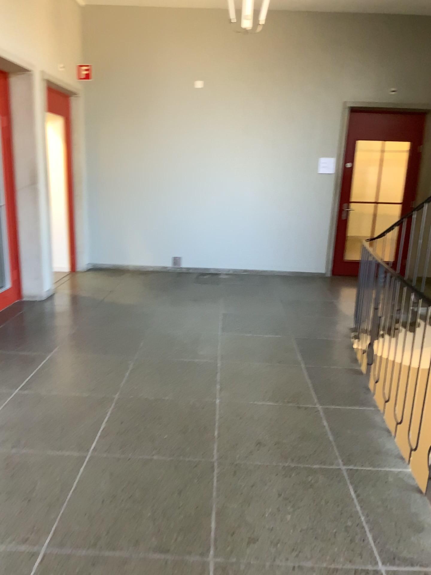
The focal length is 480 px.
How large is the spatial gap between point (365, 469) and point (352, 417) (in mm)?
531

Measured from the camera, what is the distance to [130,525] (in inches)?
81.5

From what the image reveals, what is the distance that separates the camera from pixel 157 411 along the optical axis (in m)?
3.03

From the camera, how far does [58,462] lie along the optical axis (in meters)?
2.47

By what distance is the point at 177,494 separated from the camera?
7.48 feet

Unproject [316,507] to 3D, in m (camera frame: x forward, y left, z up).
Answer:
(2.22, -0.47, -1.05)

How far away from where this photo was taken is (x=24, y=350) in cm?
386

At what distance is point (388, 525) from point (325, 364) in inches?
69.9

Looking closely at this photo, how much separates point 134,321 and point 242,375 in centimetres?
150

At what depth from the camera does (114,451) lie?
102 inches

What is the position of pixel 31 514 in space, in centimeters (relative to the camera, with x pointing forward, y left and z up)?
(211, 81, -103)

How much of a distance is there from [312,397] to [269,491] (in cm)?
107

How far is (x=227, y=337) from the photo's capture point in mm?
4359

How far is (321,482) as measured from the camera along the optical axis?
2.40 metres

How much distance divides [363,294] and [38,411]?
2382 millimetres

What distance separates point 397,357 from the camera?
314 cm

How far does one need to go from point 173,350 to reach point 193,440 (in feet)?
4.41

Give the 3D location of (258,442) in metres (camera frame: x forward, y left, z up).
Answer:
(2.73, -0.25, -0.92)
